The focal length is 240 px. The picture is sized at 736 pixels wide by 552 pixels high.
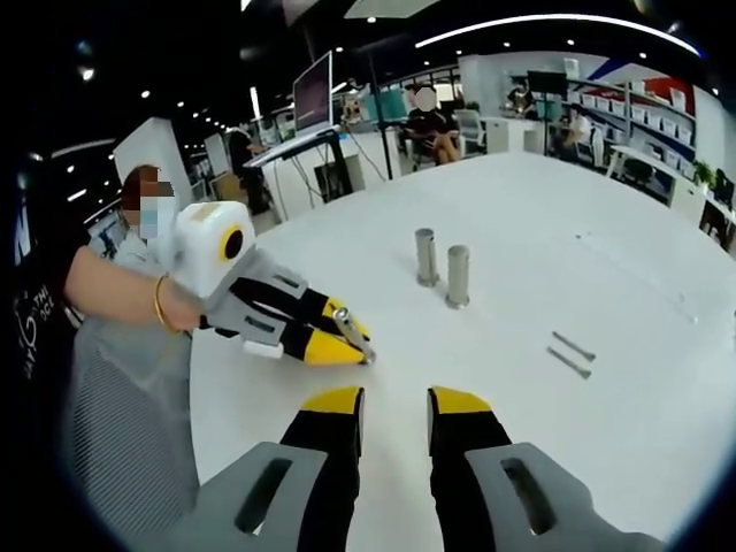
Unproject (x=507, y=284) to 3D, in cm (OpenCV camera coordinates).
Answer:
(14.2, 0.4, 25.4)

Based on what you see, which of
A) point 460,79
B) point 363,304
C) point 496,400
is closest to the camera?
point 496,400

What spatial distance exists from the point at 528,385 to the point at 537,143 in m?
4.102

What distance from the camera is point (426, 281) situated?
0.276 m

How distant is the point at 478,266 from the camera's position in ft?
0.942

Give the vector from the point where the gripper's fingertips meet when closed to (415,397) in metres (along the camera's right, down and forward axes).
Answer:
(0.022, 0.031, 0.053)

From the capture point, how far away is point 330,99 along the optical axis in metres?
0.508

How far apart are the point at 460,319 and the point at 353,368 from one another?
0.113 metres

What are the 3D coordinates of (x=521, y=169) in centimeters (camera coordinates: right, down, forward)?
(41.2, -33.2, 59.0)

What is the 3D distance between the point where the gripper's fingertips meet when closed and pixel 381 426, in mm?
62

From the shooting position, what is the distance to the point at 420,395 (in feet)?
0.587

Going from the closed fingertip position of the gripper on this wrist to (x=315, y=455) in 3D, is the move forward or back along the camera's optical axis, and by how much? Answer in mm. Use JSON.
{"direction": "back", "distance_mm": 67}

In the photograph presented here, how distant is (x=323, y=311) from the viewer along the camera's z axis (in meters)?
0.198

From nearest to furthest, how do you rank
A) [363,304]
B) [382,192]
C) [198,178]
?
[363,304] < [382,192] < [198,178]

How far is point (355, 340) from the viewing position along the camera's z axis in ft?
0.608

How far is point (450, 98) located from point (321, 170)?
4.100m

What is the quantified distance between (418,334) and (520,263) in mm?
166

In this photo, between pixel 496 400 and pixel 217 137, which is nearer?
pixel 496 400

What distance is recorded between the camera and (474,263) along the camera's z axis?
29.3cm

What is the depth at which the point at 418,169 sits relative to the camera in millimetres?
2350

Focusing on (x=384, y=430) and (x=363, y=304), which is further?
(x=363, y=304)

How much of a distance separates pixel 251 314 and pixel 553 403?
9.82 inches

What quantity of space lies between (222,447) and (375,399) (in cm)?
15.9

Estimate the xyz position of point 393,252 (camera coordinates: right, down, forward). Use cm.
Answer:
(1.5, -4.0, 34.3)

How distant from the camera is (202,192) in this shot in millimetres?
3023

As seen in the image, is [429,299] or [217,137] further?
[217,137]

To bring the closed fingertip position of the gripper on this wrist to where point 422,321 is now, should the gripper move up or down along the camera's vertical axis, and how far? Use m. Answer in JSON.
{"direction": "up", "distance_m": 0.022}
